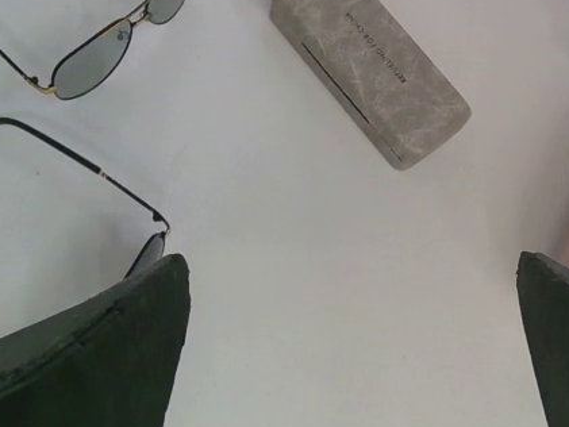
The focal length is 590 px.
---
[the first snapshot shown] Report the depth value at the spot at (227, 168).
The distance between the camera and the spot at (227, 168) comes out to 396 millimeters.
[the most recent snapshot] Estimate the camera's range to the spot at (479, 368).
The spot at (479, 368) is at a depth of 379 millimeters.
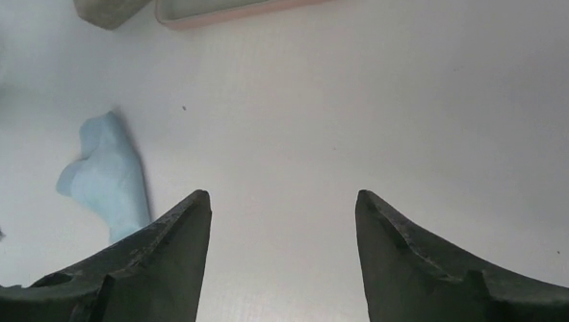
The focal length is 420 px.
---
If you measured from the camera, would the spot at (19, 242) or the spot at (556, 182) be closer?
When the spot at (19, 242) and the spot at (556, 182) are compared by distance to the camera, the closer is the spot at (556, 182).
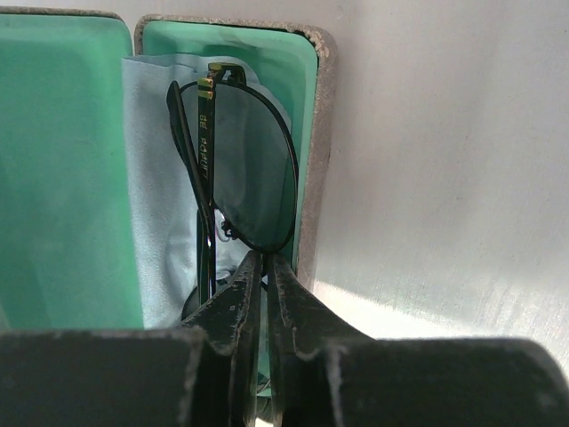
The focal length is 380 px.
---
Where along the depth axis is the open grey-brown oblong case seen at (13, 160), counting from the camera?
The scene depth at the open grey-brown oblong case seen at (13, 160) is 106 millimeters.
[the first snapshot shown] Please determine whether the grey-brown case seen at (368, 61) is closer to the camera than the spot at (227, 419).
nope
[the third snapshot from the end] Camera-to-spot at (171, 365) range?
The spot at (171, 365) sits 140 millimeters from the camera.
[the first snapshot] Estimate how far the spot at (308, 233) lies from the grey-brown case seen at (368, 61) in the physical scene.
The segment joining the grey-brown case seen at (368, 61) and the spot at (308, 233) has a length of 128 millimeters.
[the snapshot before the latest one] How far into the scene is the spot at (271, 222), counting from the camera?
Relative to the camera, the spot at (271, 222) sits at a depth of 274 millimeters.
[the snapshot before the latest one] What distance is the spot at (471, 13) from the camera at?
In camera coordinates, the spot at (471, 13) has a depth of 229 millimeters.
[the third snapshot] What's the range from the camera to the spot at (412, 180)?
The spot at (412, 180) is at a depth of 117 millimeters.
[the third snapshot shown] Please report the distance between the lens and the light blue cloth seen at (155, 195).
Seen from the camera, the light blue cloth seen at (155, 195) lies at a depth of 142 millimeters.
